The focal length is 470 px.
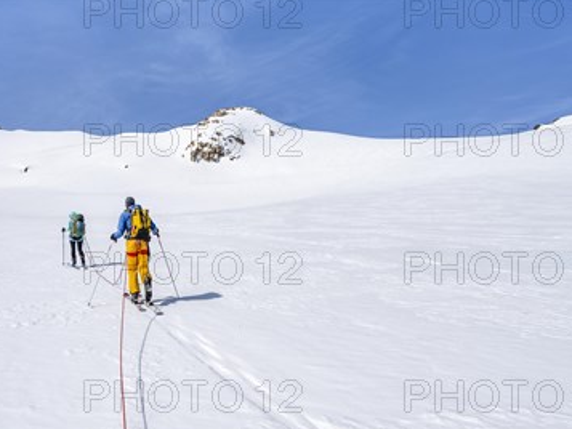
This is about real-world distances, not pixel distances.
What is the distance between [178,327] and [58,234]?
1410 cm

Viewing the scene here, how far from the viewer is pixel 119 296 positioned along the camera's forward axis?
931 cm

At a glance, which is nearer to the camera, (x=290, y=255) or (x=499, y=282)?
(x=499, y=282)

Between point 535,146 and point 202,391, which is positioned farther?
point 535,146

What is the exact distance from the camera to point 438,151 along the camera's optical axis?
149 feet

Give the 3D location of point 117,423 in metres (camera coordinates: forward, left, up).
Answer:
(4.06, 1.49, -1.85)

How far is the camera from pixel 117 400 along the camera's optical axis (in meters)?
4.48

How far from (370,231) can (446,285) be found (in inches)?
278

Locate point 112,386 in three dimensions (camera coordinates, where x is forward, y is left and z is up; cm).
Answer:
(481, 182, -181)

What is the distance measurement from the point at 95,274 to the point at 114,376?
23.6ft

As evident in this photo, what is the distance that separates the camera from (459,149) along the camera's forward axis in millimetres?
42608

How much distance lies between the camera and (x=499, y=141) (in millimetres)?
43476

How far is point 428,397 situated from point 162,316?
4604 millimetres

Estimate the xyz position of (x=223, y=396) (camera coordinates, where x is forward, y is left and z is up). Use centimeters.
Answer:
(480, 65, -187)

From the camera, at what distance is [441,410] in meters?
4.91

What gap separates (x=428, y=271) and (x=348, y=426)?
775cm

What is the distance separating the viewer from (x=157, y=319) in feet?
25.4

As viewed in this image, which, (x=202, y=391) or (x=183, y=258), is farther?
(x=183, y=258)

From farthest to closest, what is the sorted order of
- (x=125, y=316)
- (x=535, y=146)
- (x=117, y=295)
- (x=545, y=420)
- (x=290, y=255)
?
(x=535, y=146), (x=290, y=255), (x=117, y=295), (x=125, y=316), (x=545, y=420)

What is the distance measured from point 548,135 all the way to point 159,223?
32504 millimetres

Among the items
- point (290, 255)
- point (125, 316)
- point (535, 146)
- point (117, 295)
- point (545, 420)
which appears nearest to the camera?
point (545, 420)

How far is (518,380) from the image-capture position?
578cm

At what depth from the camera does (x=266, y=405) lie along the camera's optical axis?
4.68 metres
